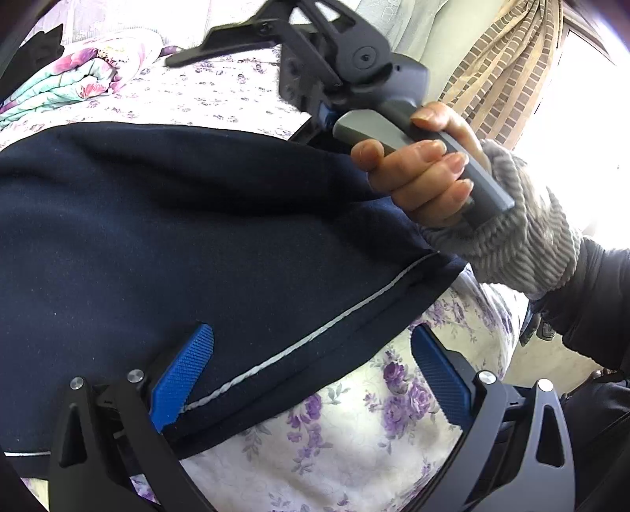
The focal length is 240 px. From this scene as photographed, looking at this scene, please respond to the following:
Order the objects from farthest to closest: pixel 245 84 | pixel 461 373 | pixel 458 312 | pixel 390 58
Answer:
pixel 245 84
pixel 458 312
pixel 390 58
pixel 461 373

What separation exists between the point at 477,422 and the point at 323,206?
6.55 inches

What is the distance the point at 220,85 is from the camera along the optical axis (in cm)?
43.8

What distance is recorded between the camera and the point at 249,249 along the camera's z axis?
142 mm

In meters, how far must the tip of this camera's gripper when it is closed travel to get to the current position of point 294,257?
0.042

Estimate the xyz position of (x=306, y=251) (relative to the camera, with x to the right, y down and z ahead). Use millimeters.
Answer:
(-3, -5, 157)

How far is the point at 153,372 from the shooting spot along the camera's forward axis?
0.064m

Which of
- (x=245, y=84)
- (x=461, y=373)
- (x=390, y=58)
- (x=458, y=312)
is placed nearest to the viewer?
(x=461, y=373)

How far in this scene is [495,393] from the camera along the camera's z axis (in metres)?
0.052

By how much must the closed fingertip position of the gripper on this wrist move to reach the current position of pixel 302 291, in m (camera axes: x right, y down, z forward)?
(-0.004, -0.017, 0.007)

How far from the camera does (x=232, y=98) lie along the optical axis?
377 millimetres

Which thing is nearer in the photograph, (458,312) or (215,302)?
(215,302)

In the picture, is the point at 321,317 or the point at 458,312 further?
the point at 458,312

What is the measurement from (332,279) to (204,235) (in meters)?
0.083

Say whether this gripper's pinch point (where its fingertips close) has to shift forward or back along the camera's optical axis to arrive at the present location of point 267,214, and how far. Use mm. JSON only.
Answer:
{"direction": "forward", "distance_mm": 34}

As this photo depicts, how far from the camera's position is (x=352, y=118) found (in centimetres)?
12.2

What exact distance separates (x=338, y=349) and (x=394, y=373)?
0.128 feet

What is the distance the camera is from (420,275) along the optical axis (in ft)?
0.613

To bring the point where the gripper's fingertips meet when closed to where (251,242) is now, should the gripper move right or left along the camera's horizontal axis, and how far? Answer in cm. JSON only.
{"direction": "left", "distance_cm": 3.6}

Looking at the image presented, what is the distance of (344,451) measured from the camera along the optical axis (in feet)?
0.282

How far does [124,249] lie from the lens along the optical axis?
104 mm

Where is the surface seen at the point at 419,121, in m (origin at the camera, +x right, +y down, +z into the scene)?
(0.061, -0.078, 0.111)

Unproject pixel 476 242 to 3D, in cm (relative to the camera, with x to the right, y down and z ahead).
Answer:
(12.4, -1.3, 15.3)

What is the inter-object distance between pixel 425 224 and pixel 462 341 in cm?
10.0

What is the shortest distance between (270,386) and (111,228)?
4.84 inches

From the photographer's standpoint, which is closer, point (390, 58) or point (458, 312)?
point (390, 58)
